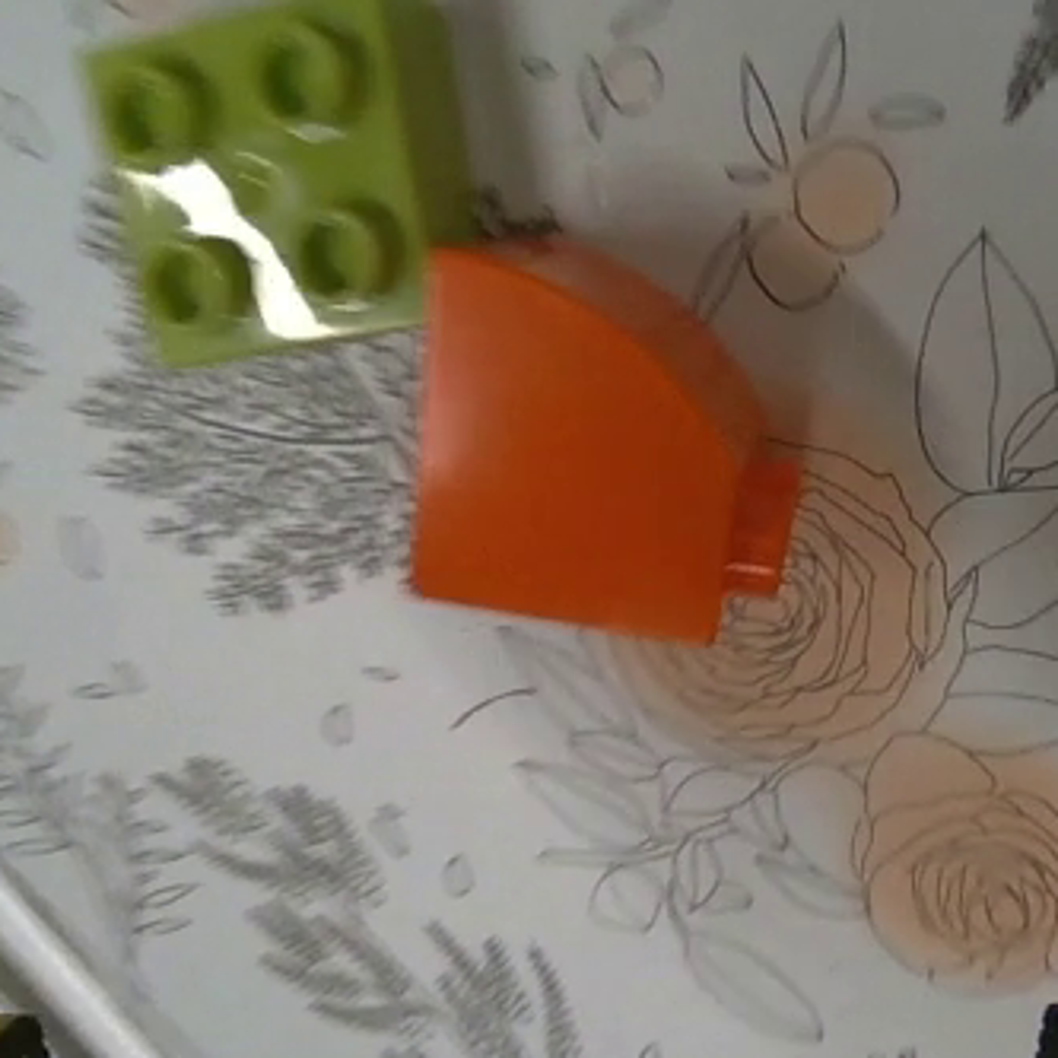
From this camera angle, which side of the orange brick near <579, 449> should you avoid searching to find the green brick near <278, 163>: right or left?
right
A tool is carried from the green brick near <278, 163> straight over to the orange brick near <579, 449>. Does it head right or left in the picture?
right
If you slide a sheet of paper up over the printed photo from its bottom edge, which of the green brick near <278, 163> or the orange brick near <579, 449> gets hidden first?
the orange brick
